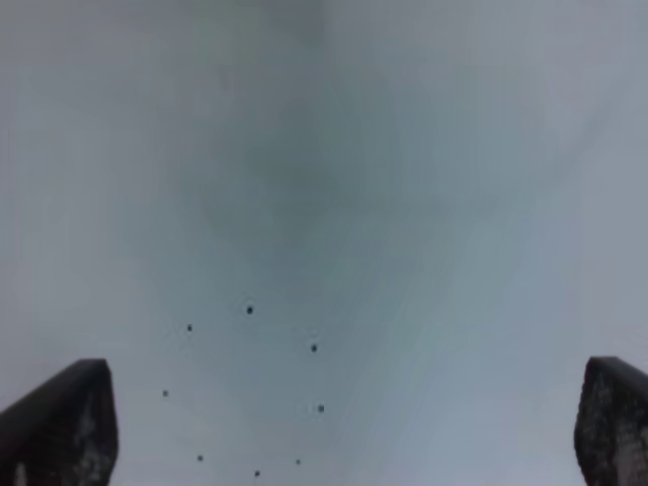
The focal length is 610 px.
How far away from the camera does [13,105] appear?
0.971ft

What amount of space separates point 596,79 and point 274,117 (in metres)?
0.153

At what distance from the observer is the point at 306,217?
301mm

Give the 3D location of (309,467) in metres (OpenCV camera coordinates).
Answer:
(-0.009, 0.113, 0.315)

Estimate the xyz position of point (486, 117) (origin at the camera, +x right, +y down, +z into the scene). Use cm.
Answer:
(7.7, -6.0, 29.6)

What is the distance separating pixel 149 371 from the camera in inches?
12.20

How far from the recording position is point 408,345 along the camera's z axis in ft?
1.011

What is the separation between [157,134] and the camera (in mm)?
297

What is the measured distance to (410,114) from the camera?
296mm

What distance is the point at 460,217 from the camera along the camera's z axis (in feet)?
0.988

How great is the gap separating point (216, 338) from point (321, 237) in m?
0.073

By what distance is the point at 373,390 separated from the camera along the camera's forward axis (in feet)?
1.019

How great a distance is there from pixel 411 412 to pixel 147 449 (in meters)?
0.135

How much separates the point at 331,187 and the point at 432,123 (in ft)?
0.189

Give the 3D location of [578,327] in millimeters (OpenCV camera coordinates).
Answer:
(125, 41, 307)

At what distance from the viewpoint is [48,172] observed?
29.9 cm

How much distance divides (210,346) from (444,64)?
0.179 meters

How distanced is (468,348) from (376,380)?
48mm
